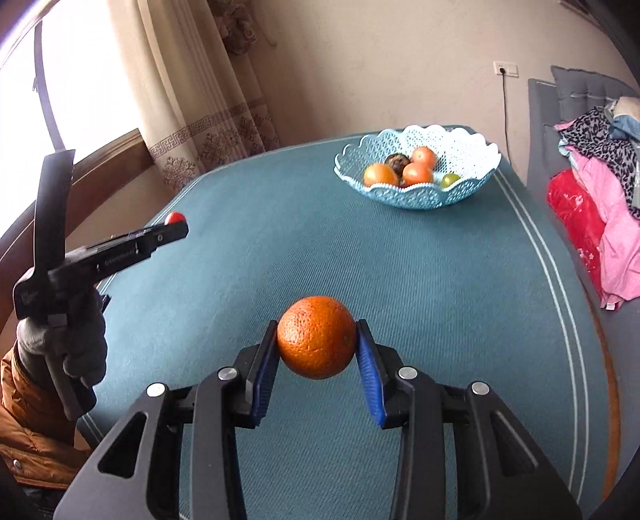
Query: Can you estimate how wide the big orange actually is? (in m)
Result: 0.036 meters
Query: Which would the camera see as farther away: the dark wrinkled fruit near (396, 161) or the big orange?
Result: the dark wrinkled fruit
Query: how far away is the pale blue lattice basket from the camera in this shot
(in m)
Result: 0.287 meters
